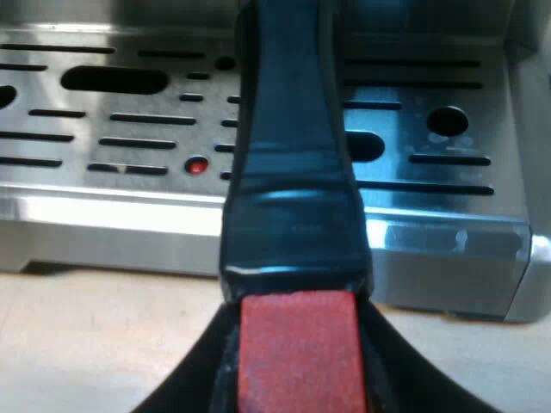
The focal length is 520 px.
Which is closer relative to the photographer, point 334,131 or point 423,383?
point 423,383

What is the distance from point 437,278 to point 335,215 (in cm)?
13.9

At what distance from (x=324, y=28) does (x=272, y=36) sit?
0.012 m

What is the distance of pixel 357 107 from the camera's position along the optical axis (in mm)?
255

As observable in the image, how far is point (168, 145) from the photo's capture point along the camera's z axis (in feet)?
0.823

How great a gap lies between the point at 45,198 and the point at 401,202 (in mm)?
156

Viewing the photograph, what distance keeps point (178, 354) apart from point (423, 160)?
0.143m

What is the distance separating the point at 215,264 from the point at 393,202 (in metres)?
0.084

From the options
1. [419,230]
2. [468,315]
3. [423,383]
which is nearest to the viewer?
[423,383]

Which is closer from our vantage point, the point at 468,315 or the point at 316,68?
the point at 316,68

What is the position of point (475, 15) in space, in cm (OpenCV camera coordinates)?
(9.4, -9.8, 26.0)

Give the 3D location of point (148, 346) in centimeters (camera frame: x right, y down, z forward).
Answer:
(-6.4, 6.2, 25.1)

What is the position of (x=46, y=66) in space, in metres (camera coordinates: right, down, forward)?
(-0.128, -0.081, 0.288)

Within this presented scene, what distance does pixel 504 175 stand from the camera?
0.225 metres

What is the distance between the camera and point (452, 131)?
0.811 feet

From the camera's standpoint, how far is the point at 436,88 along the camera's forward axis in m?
0.259

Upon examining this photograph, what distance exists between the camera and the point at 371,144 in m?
0.245

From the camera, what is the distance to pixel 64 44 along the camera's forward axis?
11.71 inches

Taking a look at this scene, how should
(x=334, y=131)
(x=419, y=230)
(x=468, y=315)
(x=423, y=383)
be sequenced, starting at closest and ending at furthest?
(x=423, y=383) < (x=334, y=131) < (x=419, y=230) < (x=468, y=315)

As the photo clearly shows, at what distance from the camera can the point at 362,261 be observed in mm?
90

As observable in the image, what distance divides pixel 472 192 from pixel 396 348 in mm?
152

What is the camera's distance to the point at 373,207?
0.724ft

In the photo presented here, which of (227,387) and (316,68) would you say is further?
(316,68)
